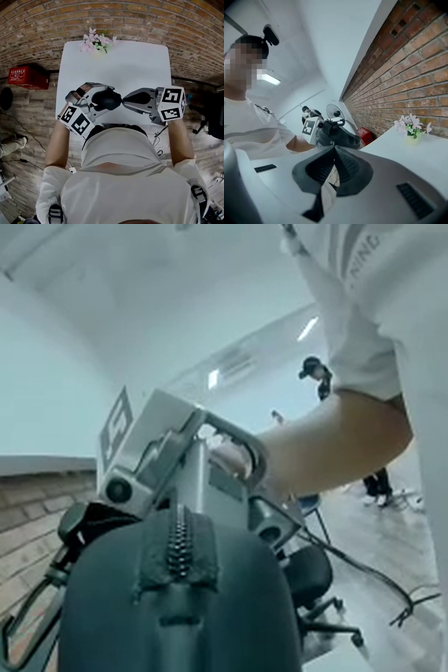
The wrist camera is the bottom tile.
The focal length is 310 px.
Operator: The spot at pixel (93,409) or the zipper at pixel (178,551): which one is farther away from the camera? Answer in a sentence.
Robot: The spot at pixel (93,409) is farther.
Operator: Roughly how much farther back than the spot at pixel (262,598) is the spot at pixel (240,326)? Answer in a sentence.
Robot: I'd say 3.282 metres.
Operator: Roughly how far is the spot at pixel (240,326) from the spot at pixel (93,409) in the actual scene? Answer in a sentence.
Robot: I'd say 2.089 metres.
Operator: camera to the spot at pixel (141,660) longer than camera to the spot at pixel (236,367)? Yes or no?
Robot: no
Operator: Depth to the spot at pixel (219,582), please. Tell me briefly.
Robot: 0.072 metres or so.
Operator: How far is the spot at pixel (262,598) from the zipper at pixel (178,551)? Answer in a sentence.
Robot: That's roughly 0.026 metres.
